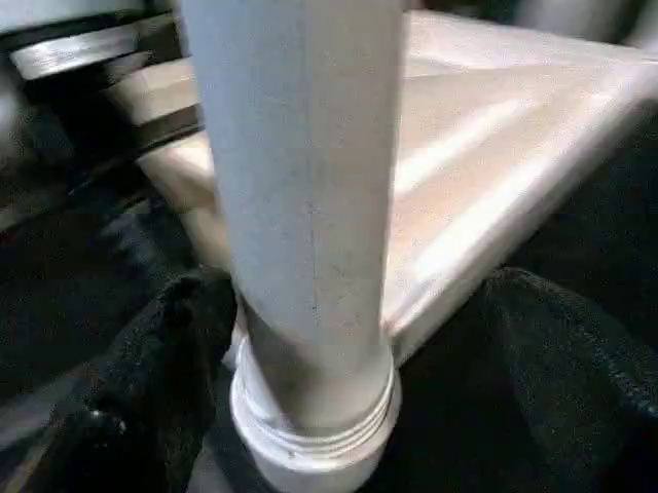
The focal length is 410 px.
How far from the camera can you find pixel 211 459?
0.525 ft

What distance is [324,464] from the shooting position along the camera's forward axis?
0.358ft

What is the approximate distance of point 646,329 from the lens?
20.6 cm

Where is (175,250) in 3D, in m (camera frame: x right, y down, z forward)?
(-0.092, 0.000, 0.254)

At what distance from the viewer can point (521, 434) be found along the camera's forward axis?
16.6 cm

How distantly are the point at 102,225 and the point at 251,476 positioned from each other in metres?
0.198

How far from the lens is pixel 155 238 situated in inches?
10.31

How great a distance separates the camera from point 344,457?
110 mm

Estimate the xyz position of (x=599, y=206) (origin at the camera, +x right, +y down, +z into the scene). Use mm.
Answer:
(196, -30, 285)

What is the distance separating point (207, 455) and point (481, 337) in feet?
0.447

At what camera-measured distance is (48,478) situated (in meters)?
0.047

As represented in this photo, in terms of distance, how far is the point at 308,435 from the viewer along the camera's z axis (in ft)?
0.358

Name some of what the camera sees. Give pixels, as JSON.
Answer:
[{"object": "leg", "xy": [299, 206]}]
